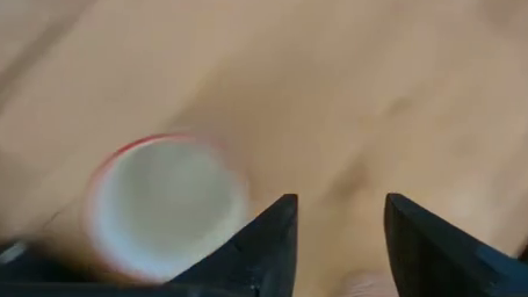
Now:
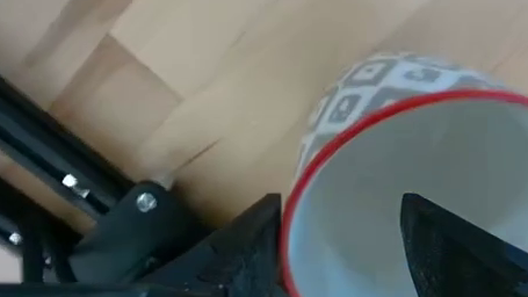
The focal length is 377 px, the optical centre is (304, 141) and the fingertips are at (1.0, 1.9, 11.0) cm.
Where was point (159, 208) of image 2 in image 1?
[20, 258]
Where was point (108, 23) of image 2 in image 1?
out of view
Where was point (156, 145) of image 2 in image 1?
[17, 217]
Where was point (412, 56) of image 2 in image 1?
[185, 137]
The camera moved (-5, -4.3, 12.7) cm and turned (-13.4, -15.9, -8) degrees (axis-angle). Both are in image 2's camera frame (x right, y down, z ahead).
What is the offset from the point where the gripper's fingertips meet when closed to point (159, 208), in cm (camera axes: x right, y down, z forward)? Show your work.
In image 1: (20, 258)
Lens distortion: small
Corrected for the turn = (20, 258) rotated by (13.4, 15.9, 8) degrees = (159, 130)
Disparity in y = 130 - 208 = -78 px
Pixels from centre = 130 - 141 = -11 px
Depth = (focal length · move down - pixels from centre · move ahead) / disparity = (377 · (-4.3) - (-11) · 12.7) / (-78) = (-1621.1 - (-139.7)) / (-78) = -1481.4 / (-78) = 19.0 cm
Right of the camera = (x - centre x) · depth / focal length = (159 - 304) · 19.0 / 377 = -7.3 cm
Down from the camera = (y - centre y) · depth / focal length = (208 - 141) · 19.0 / 377 = 3.4 cm
Offset = (right, down, depth) - fingertips = (-7.3, 3.4, 19.0) - (1.0, 1.9, 11.0) = (-8.3, 1.5, 8.0) cm
Between the fingers? no
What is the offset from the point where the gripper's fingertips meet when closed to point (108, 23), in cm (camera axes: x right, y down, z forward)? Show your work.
In image 1: out of view, so can't triangulate
Estimated depth ≈ 17.6 cm
Right of the camera ≈ -9.3 cm
Down from the camera ≈ -5.6 cm
Offset = (right, down, depth) - fingertips = (-9.3, -5.6, 17.6) - (1.0, 1.9, 11.0) = (-10.3, -7.5, 6.6) cm
Between the fingers? no
